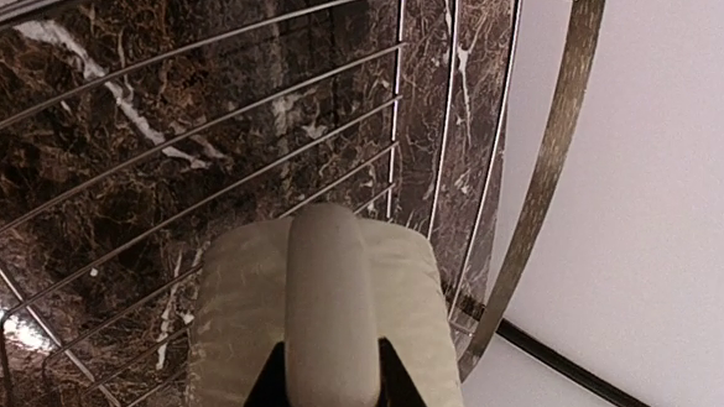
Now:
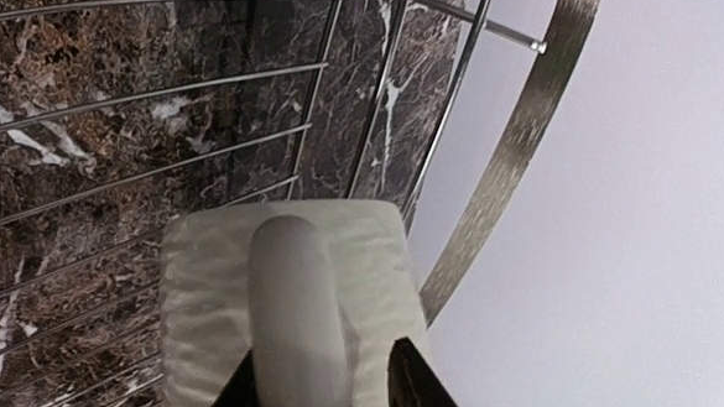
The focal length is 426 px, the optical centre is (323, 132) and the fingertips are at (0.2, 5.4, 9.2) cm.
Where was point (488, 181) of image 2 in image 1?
[555, 113]
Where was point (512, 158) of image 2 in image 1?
[571, 91]
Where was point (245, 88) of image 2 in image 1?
[342, 76]
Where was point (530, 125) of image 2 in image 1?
[579, 61]
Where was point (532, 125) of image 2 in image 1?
[581, 61]
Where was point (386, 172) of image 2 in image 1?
[471, 128]
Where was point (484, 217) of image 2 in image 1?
[558, 144]
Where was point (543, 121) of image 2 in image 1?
[589, 56]
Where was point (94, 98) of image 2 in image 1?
[226, 108]
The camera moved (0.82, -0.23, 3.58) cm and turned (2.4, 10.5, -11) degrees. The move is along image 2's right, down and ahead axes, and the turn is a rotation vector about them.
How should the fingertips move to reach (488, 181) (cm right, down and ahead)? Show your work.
Same point in image 1: (555, 113)
Lens distortion: too large to triangulate
Depth by eye ≈ 14.9 cm
Right of the camera ≈ 6.1 cm
Down from the camera ≈ 1.8 cm
From the fingertips = (right, down, depth) − fingertips = (6.1, 1.8, 14.9) − (0.2, 5.4, 9.2) = (5.9, -3.6, 5.7) cm
Between the fingers? no
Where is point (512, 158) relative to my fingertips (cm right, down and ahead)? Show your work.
Same point in image 1: (571, 91)
Lens distortion: too large to triangulate
Depth by eye ≈ 14.0 cm
Right of the camera ≈ 6.7 cm
Down from the camera ≈ 0.9 cm
From the fingertips = (right, down, depth) − fingertips = (6.7, 0.9, 14.0) − (0.2, 5.4, 9.2) = (6.5, -4.5, 4.8) cm
Between the fingers? no
